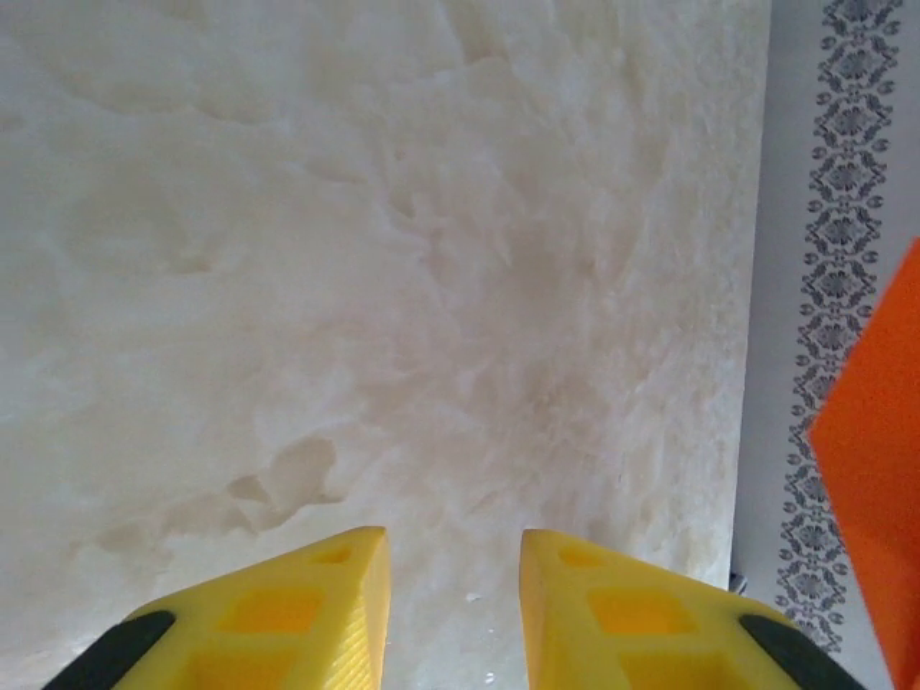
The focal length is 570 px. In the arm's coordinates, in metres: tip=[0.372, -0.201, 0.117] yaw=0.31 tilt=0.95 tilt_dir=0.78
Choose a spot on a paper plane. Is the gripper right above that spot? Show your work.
Paper plane: at (876, 476)
Spot straight below the gripper: (172, 453)
Offset right in the image ~ 0.237 m
Offset up in the image ~ -0.033 m
Image right, in the arm's axes = (cos(yaw), sin(yaw)) = (cos(0.31), sin(0.31)) = (0.952, 0.305)
Image up, in the arm's axes = (-sin(yaw), cos(yaw)) = (-0.305, 0.952)
Move = offset right * image right + offset up * image up = 0.237 * (0.952, 0.305) + (-0.033) * (-0.305, 0.952) = (0.236, 0.041) m
Target = tip + move = (0.372, -0.201) + (0.236, 0.041) = (0.608, -0.160) m
Length of the move = sqrt(0.236**2 + 0.041**2) = 0.240 m
Lined up (within 0.02 m)? 0.240 >= 0.02, so no
